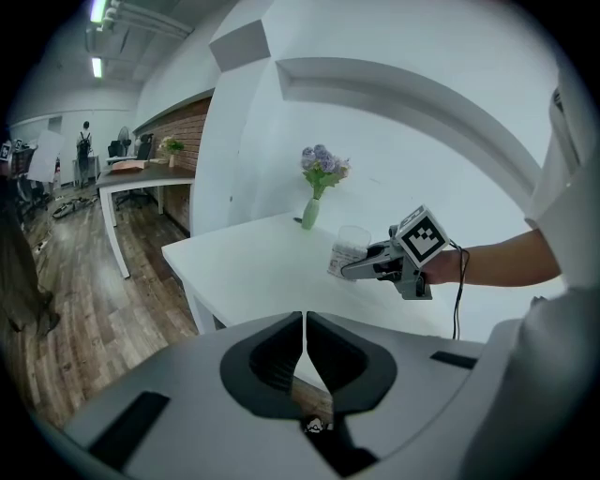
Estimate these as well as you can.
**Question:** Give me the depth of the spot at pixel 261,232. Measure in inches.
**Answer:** It's 17 in away.

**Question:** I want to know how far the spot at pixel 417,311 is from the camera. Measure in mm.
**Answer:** Around 305 mm.

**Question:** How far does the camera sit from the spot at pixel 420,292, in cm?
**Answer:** It's about 20 cm away.

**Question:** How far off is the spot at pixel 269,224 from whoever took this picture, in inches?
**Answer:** Approximately 19 in.

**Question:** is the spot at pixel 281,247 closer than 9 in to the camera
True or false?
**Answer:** False.

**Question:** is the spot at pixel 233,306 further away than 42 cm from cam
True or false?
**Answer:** False.

